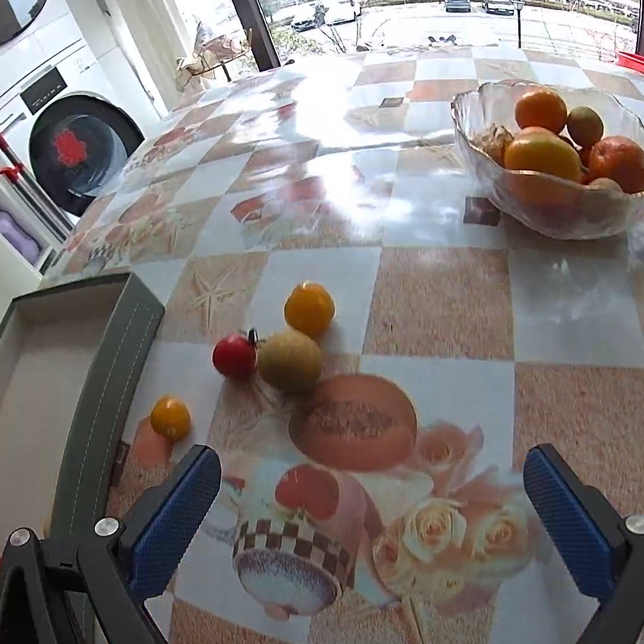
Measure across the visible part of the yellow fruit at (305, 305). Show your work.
Physical size ~ 2.2 cm
Edges: (288, 296), (332, 320)
Apparent size = sqrt((332 - 288)**2 + (320 - 296)**2) = 50 px
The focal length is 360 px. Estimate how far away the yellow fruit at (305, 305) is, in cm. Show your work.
Depth = focal length * physical size / apparent size = 360 * 2.2 / 50 = 15.8 cm
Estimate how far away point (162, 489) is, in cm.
7.9
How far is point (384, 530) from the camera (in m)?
0.12
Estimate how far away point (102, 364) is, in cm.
14.9
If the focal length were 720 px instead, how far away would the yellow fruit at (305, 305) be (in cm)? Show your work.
Depth = focal length * physical size / apparent size = 720 * 2.2 / 50 = 31.7 cm
